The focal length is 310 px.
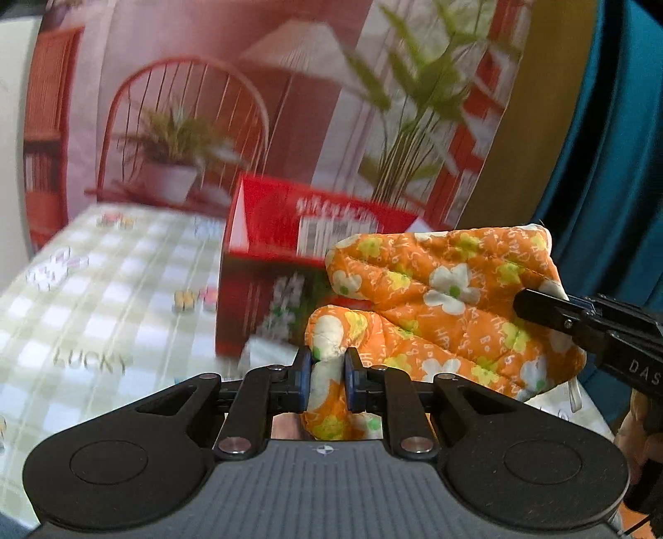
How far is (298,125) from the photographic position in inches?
23.81

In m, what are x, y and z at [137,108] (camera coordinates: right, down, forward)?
(-0.429, -0.391, 0.528)

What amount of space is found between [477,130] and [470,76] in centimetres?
13.7

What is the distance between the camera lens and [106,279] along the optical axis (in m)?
0.342

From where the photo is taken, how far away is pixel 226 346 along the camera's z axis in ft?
0.995

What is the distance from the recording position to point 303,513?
1.61 inches

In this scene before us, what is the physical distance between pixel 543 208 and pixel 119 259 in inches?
40.44

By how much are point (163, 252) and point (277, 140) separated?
1.156 feet

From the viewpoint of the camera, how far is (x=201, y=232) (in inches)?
20.45

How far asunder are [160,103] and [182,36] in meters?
0.164

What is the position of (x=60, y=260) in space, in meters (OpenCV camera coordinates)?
(-0.394, -0.029, 0.333)

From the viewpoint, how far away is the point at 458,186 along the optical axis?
27.64 inches

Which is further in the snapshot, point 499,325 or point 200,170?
point 200,170

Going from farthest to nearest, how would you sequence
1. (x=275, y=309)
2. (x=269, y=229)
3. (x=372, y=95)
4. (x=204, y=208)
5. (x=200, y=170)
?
1. (x=204, y=208)
2. (x=200, y=170)
3. (x=372, y=95)
4. (x=269, y=229)
5. (x=275, y=309)

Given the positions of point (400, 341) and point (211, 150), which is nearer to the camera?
point (400, 341)

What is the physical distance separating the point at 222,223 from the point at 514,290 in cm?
52.2

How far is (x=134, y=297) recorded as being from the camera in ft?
1.102

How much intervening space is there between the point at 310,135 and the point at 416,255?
0.517 meters

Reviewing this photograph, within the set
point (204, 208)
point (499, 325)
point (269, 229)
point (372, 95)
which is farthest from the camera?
point (204, 208)

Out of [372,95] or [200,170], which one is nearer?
[372,95]

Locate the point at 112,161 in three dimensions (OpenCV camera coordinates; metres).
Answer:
(-0.522, -0.290, 0.585)

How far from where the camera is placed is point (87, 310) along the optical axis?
0.945 ft

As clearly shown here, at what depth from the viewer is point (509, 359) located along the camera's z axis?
0.560 ft
